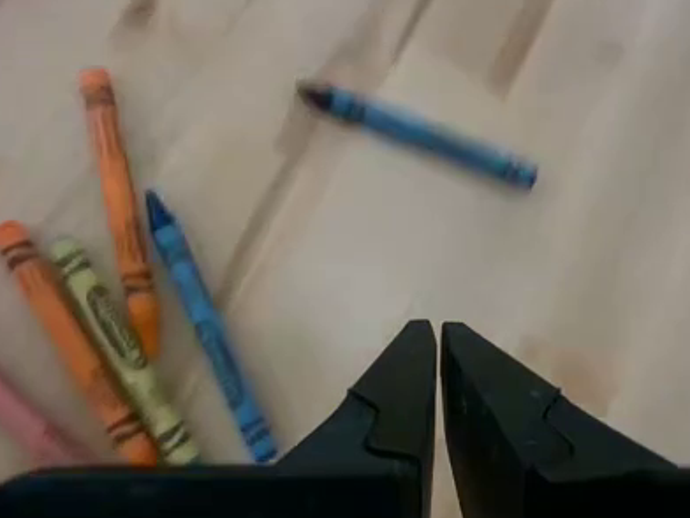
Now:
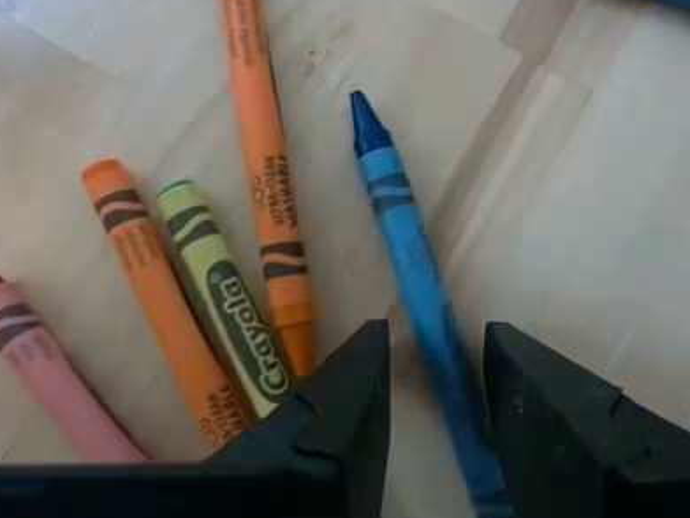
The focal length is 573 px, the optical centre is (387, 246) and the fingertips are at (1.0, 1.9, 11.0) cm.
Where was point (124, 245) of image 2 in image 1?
[25, 278]
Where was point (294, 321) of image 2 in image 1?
[146, 321]
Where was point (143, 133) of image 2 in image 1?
[31, 200]
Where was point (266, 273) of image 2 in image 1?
[127, 292]
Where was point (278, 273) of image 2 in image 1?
[135, 291]
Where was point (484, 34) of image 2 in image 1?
[264, 142]
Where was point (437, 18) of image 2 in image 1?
[235, 130]
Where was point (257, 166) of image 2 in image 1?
[119, 225]
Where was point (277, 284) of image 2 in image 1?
[134, 298]
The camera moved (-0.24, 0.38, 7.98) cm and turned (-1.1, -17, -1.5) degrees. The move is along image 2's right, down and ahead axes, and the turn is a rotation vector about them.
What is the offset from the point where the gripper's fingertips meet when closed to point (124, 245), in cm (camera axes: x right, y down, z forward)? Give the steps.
Same point in image 1: (25, 278)
Lens distortion: small
With the camera's turn undone = (25, 278) rotated by (1.1, 17, 1.5) degrees = (230, 257)
Disparity in x = 230 - 124 = 106 px
Pixels from centre = 230 - 387 = -157 px
Depth = (focal length * move right - pixels from centre * move ahead) / disparity = (573 * (-0.24) - (-157) * 7.98) / 106 = (-137.52 - (-1252.86)) / 106 = 1115.34 / 106 = 10.5 cm
Right of the camera = (x - centre x) * depth / focal length = (124 - 387) * 10.5 / 573 = -4.8 cm
Down from the camera = (y - centre y) * depth / focal length = (245 - 246) * 10.5 / 573 = 0.0 cm
From the fingertips = (right, down, depth) - fingertips = (-4.8, 0.0, 10.5) - (1.0, 1.9, 11.0) = (-5.8, -1.9, -0.5) cm
If I closed now, would that point be between the fingertips? no
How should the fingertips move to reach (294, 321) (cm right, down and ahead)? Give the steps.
Same point in image 1: (146, 321)
Lens distortion: small
With the camera's turn undone = (146, 321) rotated by (1.1, 17, 1.5) degrees = (327, 301)
Disparity in x = 327 - 294 = 33 px
Pixels from centre = 327 - 387 = -60 px
Depth = (focal length * move right - pixels from centre * move ahead) / disparity = (573 * (-0.24) - (-60) * 7.98) / 33 = (-137.52 - (-478.8)) / 33 = 341.28 / 33 = 10.3 cm
Right of the camera = (x - centre x) * depth / focal length = (294 - 387) * 10.3 / 573 = -1.7 cm
Down from the camera = (y - centre y) * depth / focal length = (321 - 246) * 10.3 / 573 = 1.3 cm
From the fingertips = (right, down, depth) - fingertips = (-1.7, 1.3, 10.3) - (1.0, 1.9, 11.0) = (-2.7, -0.6, -0.7) cm
If I closed now, would that point be between the fingertips? maybe
